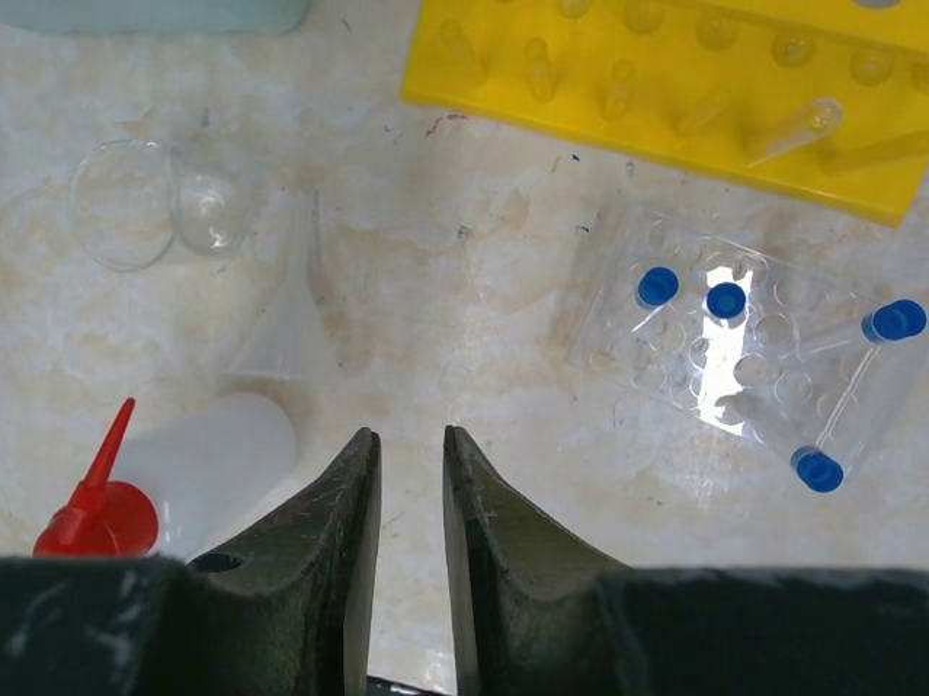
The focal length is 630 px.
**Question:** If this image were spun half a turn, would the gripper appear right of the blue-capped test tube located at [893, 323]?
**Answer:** Yes

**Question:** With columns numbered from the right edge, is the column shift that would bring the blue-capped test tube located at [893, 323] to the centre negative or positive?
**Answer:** Positive

